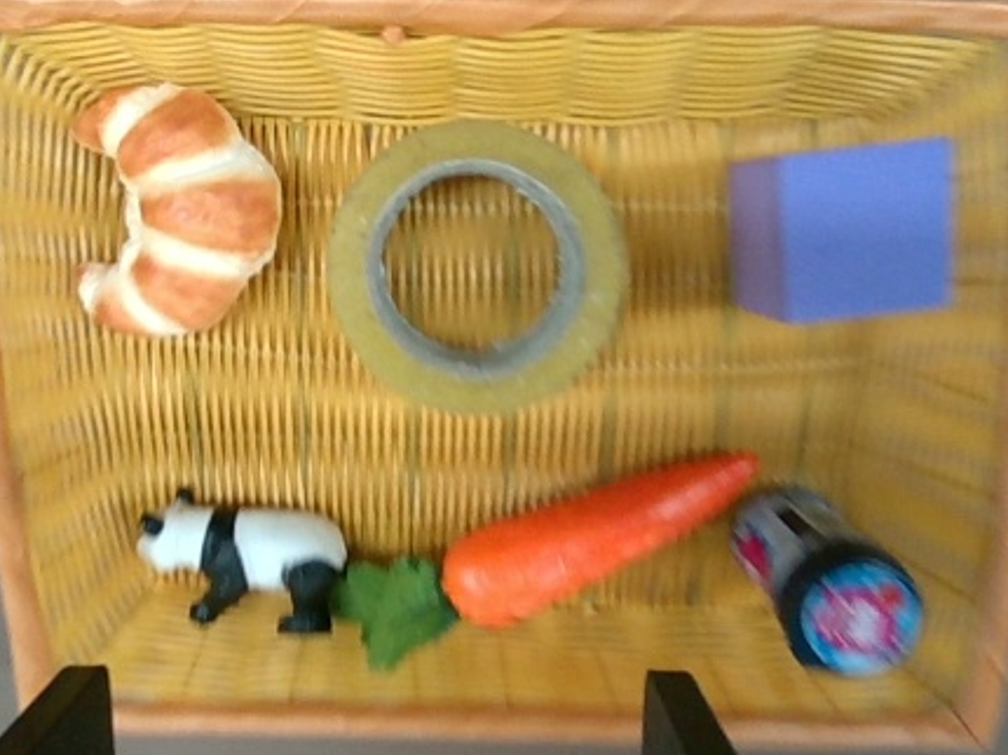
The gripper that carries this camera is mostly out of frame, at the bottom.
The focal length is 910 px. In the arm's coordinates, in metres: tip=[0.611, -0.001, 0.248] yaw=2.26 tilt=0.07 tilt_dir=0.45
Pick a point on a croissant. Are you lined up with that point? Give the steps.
Croissant: pixel (200, 184)
Where the gripper would land: (419, 438)
Gap right in the picture ≈ -0.076 m
Gap up in the picture ≈ 0.109 m
Picture right, in the arm's axes = (cos(yaw), sin(yaw)) = (cos(2.26), sin(2.26)) = (-0.636, 0.772)
Picture up, in the arm's axes = (-sin(yaw), cos(yaw)) = (-0.772, -0.636)
Move = gap right · picture right + gap up · picture up = -0.076 · (-0.636, 0.772) + 0.109 · (-0.772, -0.636) = (-0.036, -0.128) m
New position = tip + move = (0.611, -0.001) + (-0.036, -0.128) = (0.575, -0.129) m
Distance to move = √((-0.036)² + (-0.128)²) = 0.133 m
Lined up (within 0.02 m)? 0.133 ≥ 0.02, so no
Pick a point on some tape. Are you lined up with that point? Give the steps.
Tape: pixel (507, 376)
Where the gripper would land: (419, 438)
Gap right in the picture ≈ 0.036 m
Gap up in the picture ≈ 0.034 m
Picture right, in the arm's axes = (cos(yaw), sin(yaw)) = (cos(2.26), sin(2.26)) = (-0.636, 0.772)
Picture up, in the arm's axes = (-sin(yaw), cos(yaw)) = (-0.772, -0.636)
Move = gap right · picture right + gap up · picture up = 0.036 · (-0.636, 0.772) + 0.034 · (-0.772, -0.636) = (-0.049, 0.006) m
New position = tip + move = (0.611, -0.001) + (-0.049, 0.006) = (0.562, 0.005) m
Distance to move = √((-0.049)² + 0.006²) = 0.049 m
Lined up (within 0.02 m)? 0.049 ≥ 0.02, so no
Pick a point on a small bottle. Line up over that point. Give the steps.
Small bottle: pixel (845, 603)
Where the gripper would land: (419, 438)
Gap right in the picture ≈ 0.154 m
Gap up in the picture ≈ -0.045 m
Picture right, in the arm's axes = (cos(yaw), sin(yaw)) = (cos(2.26), sin(2.26)) = (-0.636, 0.772)
Picture up, in the arm's axes = (-sin(yaw), cos(yaw)) = (-0.772, -0.636)
Move = gap right · picture right + gap up · picture up = 0.154 · (-0.636, 0.772) + (-0.045) · (-0.772, -0.636) = (-0.063, 0.148) m
New position = tip + move = (0.611, -0.001) + (-0.063, 0.148) = (0.548, 0.147) m
Distance to move = √((-0.063)² + 0.148²) = 0.161 m
Already lined up (within 0.02 m)? 0.161 ≥ 0.02, so no
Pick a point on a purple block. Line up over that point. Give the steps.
Purple block: pixel (840, 235)
Where the gripper would land: (419, 438)
Gap right in the picture ≈ 0.154 m
Gap up in the picture ≈ 0.084 m
Picture right, in the arm's axes = (cos(yaw), sin(yaw)) = (cos(2.26), sin(2.26)) = (-0.636, 0.772)
Picture up, in the arm's axes = (-sin(yaw), cos(yaw)) = (-0.772, -0.636)
Move = gap right · picture right + gap up · picture up = 0.154 · (-0.636, 0.772) + 0.084 · (-0.772, -0.636) = (-0.163, 0.065) m
New position = tip + move = (0.611, -0.001) + (-0.163, 0.065) = (0.448, 0.064) m
Distance to move = √((-0.163)² + 0.065²) = 0.175 m
Already lined up (within 0.02 m)? 0.175 ≥ 0.02, so no
